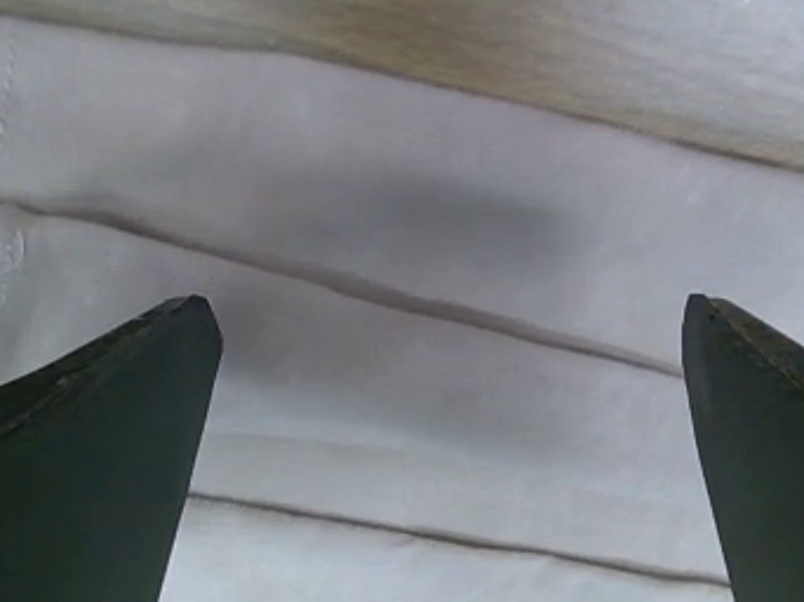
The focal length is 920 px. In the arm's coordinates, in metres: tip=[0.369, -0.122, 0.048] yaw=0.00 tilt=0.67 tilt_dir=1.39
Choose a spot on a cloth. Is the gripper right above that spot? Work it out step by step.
Cloth: at (447, 278)
Spot straight below the gripper: (431, 258)
Error right in the picture ≈ 0.003 m
Error up in the picture ≈ -0.004 m
Picture right, in the arm's axes = (cos(yaw), sin(yaw)) = (cos(0.00), sin(0.00)) = (1.000, 0.000)
Picture up, in the arm's axes = (-sin(yaw), cos(yaw)) = (0.000, 1.000)
Move = error right × picture right + error up × picture up = 0.003 × (1.000, 0.000) + (-0.004) × (0.000, 1.000) = (0.003, -0.004) m
Goal = tip + move = (0.369, -0.122) + (0.003, -0.004) = (0.372, -0.126) m
Distance to move = √(0.003² + (-0.004)²) = 0.005 m
Lined up (within 0.02 m)? 0.005 < 0.02, so yes
